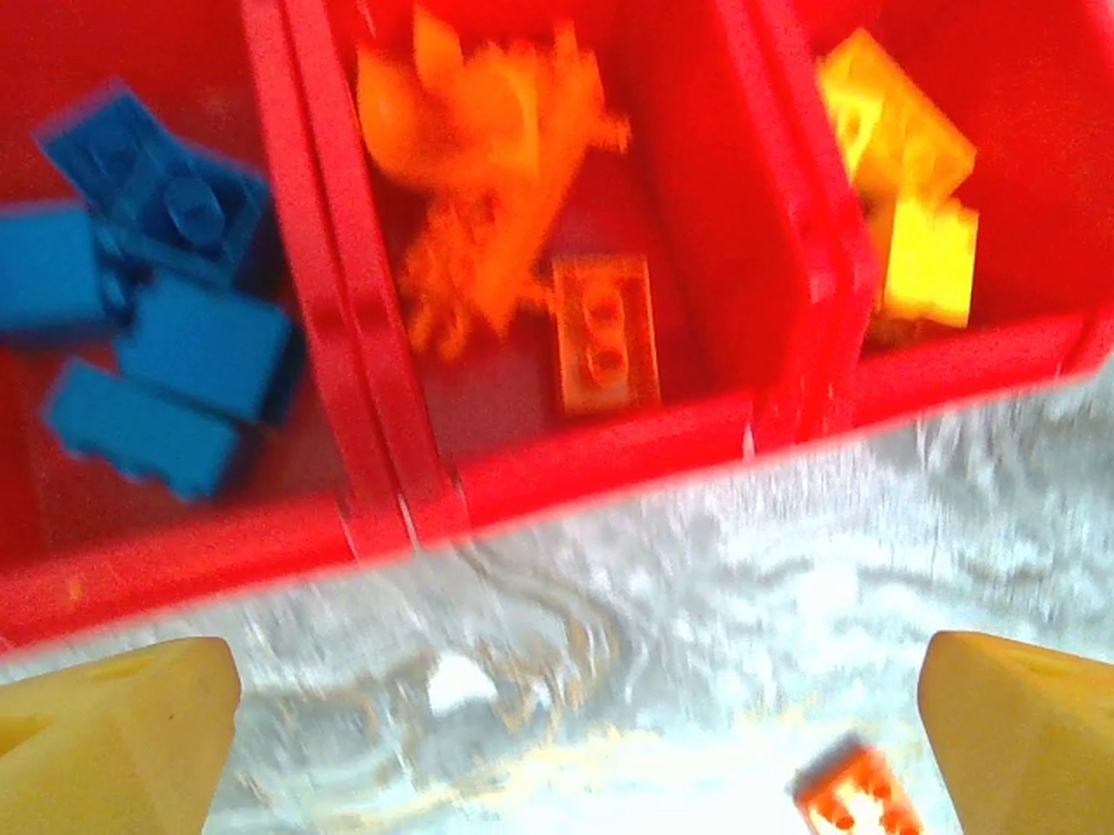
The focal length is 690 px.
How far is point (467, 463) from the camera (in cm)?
18.5
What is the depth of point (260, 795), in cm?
20.6
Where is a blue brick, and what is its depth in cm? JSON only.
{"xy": [227, 352], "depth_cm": 19.2}
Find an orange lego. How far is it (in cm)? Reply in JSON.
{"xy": [601, 294], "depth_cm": 22.4}
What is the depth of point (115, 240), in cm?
19.5
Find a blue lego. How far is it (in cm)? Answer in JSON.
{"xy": [101, 416], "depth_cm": 18.5}
